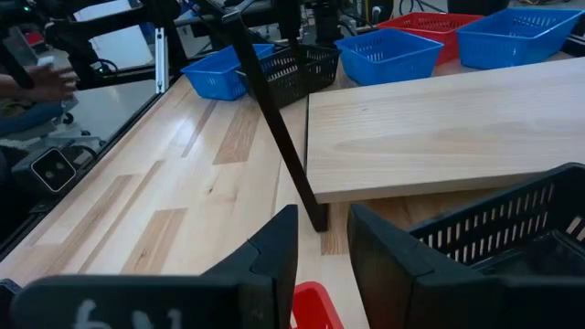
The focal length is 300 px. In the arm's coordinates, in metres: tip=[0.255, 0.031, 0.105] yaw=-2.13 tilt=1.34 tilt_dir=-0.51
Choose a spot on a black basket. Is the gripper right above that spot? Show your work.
Black basket: pixel (289, 90)
Where the gripper would land: below the picture
Error right in the picture: about -0.037 m
Error up in the picture: about 0.378 m
Picture right, in the arm's axes = (cos(yaw), sin(yaw)) = (cos(-2.13), sin(-2.13)) = (-0.531, -0.848)
Picture up, in the arm's axes = (-sin(yaw), cos(yaw)) = (0.848, -0.531)
Move = error right * picture right + error up * picture up = -0.037 * (-0.531, -0.848) + 0.378 * (0.848, -0.531) = (0.340, -0.169) m
Goal = tip + move = (0.255, 0.031) + (0.340, -0.169) = (0.595, -0.138) m
Length of the move = sqrt(0.340^2 + (-0.169)^2) = 0.380 m
Lined up (within 0.02 m)? 0.380 >= 0.02, so no
